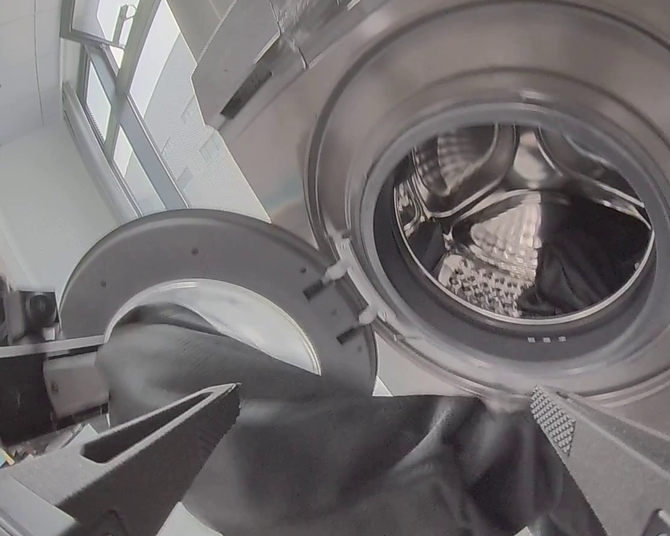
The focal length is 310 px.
(1) I need the depth offset of the surface at [576, 51] relative to the surface at [630, 5], please. I need it in centimeters. Roughly is fine. Format: JSON
Solution: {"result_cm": 4}
(2) farther from camera: the surface at [381, 105] than the surface at [521, 251]? Format: JSON
Solution: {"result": false}
(3) The surface at [351, 51] or the surface at [546, 359]: which one is nearer the camera? Format: JSON
Solution: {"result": "surface at [351, 51]"}
(4) How far from the camera would you say the surface at [433, 387] is in centimeters? Roughly is fine. Format: JSON
Solution: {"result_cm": 46}
(5) Please compute the straight-line distance between the surface at [630, 5] and the surface at [521, 251]. I need it in centimeters. Roughly is fine. Format: JSON
Solution: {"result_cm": 49}
